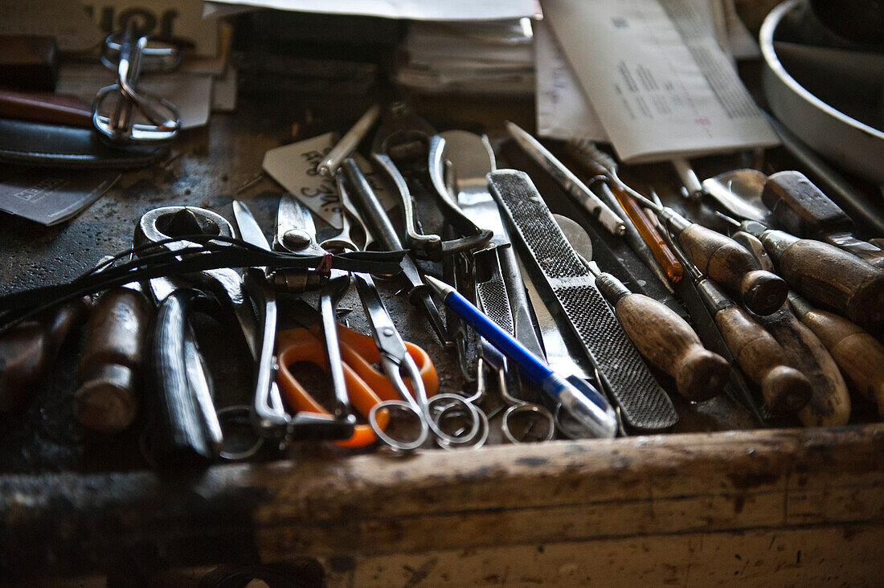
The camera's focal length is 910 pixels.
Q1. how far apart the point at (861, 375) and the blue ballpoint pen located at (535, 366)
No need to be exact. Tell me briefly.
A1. I'd say 18cm.

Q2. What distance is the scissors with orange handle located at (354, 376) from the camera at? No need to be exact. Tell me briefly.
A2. Somewhere near 48cm.

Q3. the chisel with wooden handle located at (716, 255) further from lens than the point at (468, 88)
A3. No.

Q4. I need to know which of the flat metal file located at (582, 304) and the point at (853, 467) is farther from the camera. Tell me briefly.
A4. The flat metal file located at (582, 304), by depth.

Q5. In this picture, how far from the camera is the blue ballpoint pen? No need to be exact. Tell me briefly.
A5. Depth: 48cm.

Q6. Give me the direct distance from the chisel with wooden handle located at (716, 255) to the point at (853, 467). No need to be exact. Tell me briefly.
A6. Best guess: 15cm.

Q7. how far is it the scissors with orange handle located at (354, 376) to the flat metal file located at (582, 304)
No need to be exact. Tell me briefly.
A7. It comes to 15cm.

